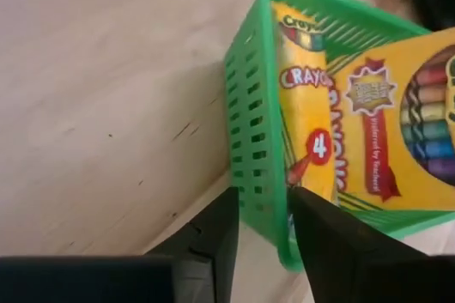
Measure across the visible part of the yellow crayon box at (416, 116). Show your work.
Real size ≈ 8.4 cm
Opposite edges: (405, 40), (430, 209)
Size in the image = √((430 − 405)² + (209 − 40)²) = 171 px
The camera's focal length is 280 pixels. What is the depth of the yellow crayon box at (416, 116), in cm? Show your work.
Distance from the camera = focal length × real size ÷ size in the image = 280 × 8.4 ÷ 171 = 13.8 cm
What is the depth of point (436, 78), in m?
0.130
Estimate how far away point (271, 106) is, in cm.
10.4
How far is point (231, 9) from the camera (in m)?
0.164
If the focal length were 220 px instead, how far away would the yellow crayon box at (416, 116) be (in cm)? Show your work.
Distance from the camera = focal length × real size ÷ size in the image = 220 × 8.4 ÷ 171 = 10.8 cm
